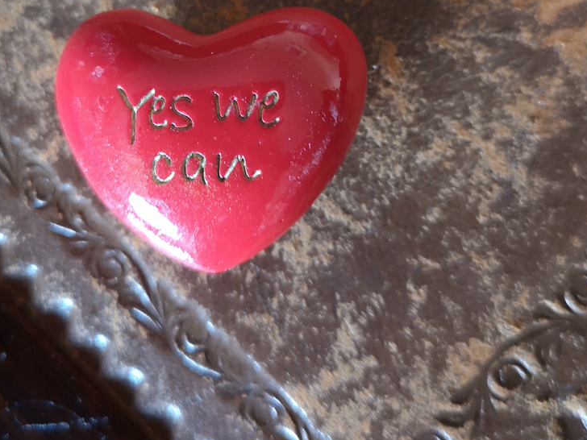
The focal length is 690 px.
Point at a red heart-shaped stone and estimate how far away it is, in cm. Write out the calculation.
Location: (210, 124)
Edges: (65, 134), (360, 114)
Span in pixels = √((360 − 65)² + (134 − 114)²) = 296 px
Actual span ≈ 3.0 cm
Distance = focal length × actual span ÷ span in pixels = 690 × 3.0 ÷ 296 = 7.0 cm
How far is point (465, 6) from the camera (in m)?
0.078
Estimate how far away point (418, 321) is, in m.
0.079
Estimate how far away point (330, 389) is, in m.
0.080
